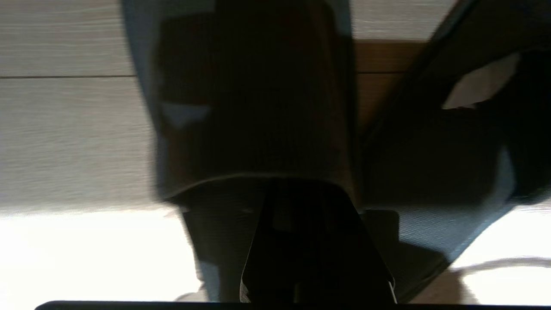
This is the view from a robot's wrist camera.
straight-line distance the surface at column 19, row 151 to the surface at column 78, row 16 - 8.1 centimeters
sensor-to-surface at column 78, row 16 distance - 13.9 centimeters
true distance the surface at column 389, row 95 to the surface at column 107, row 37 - 15.0 centimeters
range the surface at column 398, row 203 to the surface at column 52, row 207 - 19.8 centimeters
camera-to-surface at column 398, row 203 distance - 15.7 centimeters
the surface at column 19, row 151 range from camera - 15.2 centimeters
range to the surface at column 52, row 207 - 15.8 centimeters
